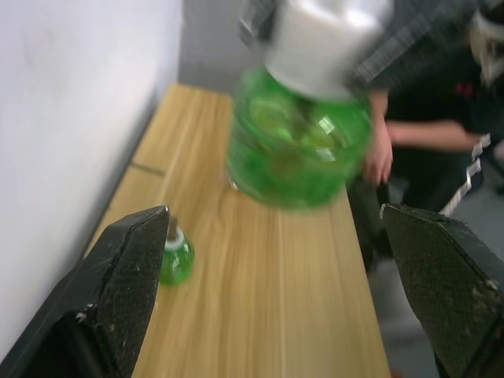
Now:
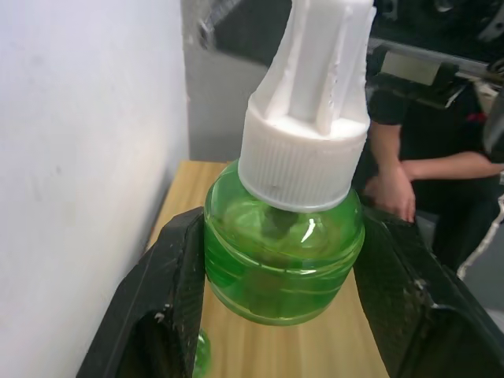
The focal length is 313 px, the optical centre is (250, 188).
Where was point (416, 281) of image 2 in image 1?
on the gripper
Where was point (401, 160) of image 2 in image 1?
[386, 119]
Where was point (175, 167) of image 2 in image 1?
[163, 90]
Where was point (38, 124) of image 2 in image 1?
out of view
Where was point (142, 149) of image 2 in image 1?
[133, 56]
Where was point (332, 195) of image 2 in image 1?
moved
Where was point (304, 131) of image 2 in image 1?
moved
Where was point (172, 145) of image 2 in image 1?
[163, 65]
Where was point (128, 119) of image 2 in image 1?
[122, 15]
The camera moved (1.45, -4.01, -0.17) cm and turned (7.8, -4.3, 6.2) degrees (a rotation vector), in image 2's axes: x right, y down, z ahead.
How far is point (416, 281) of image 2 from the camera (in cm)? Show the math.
Match in image 1: it moves with the camera, so can't triangulate
Depth ≈ 5.9 cm
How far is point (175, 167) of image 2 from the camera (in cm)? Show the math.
Match in image 1: (163, 90)
Lens distortion: small
Without the rotation = (163, 90) rotated by (-7.8, 4.3, -6.2) degrees = (183, 145)
Disparity in y = 145 − 167 = -22 px
Pixels from centre = 145 − 188 = -43 px
Depth = (focal length × move down − pixels from centre × move ahead) / disparity = (313 × (-4.01) − (-43) × (-0.17)) / (-22) = (-1255.13 − 7.31) / (-22) = -1262.44 / (-22) = 57.4 cm
